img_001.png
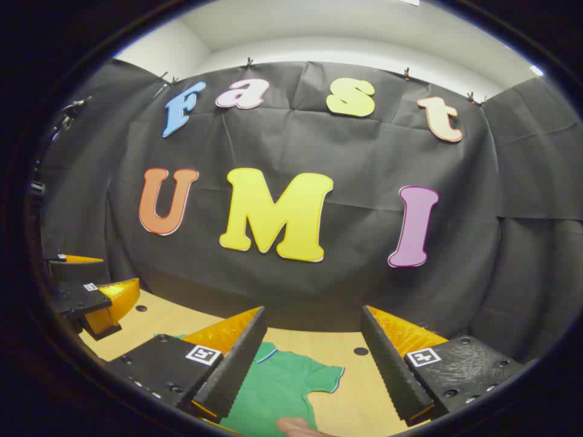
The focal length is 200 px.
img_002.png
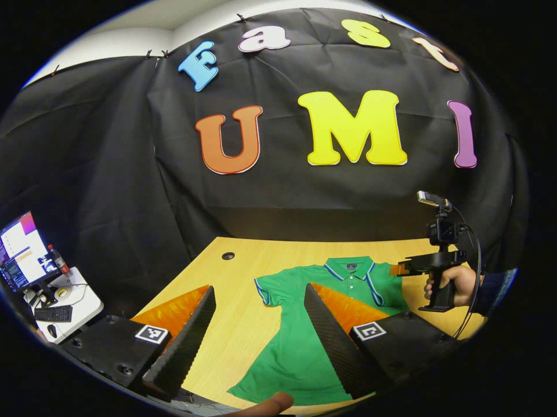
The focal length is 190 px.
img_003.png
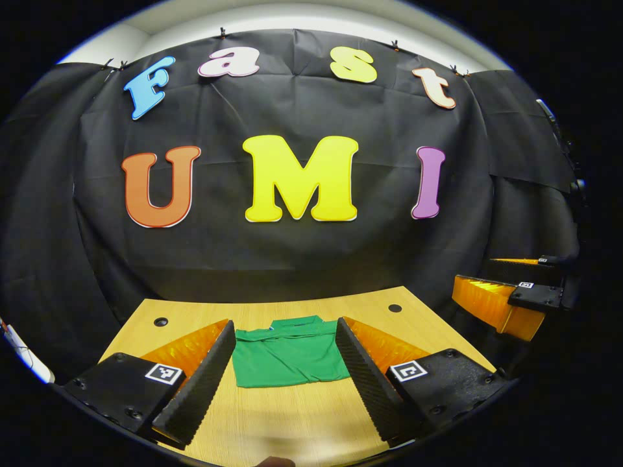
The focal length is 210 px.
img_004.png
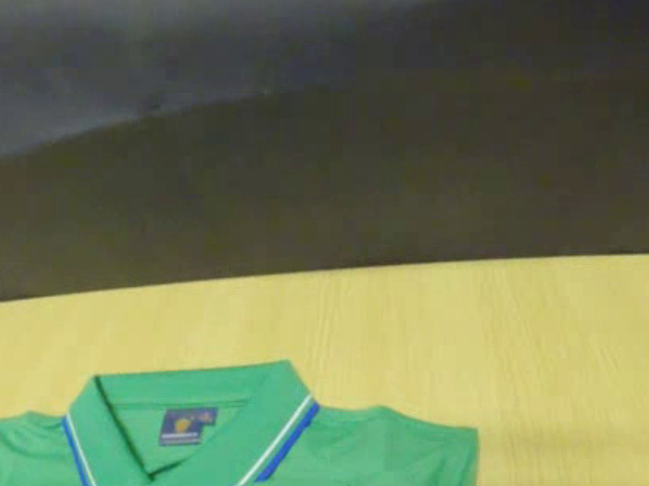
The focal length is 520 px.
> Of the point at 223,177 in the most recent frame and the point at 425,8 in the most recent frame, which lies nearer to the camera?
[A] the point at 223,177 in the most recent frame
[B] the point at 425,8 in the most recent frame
B
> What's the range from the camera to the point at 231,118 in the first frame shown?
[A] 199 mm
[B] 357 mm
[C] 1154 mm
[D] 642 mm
D
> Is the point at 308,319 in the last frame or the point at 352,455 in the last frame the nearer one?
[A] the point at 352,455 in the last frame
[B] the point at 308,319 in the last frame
A
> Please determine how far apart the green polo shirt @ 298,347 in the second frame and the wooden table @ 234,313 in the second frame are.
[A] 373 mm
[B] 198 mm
B
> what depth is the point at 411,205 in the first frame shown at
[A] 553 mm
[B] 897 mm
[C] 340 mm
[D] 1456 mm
A
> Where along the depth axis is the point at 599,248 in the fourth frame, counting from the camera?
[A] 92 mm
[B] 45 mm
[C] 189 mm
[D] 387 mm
D
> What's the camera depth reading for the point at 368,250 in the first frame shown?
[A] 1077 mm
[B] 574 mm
B
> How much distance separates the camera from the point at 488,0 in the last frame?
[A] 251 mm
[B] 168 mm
A
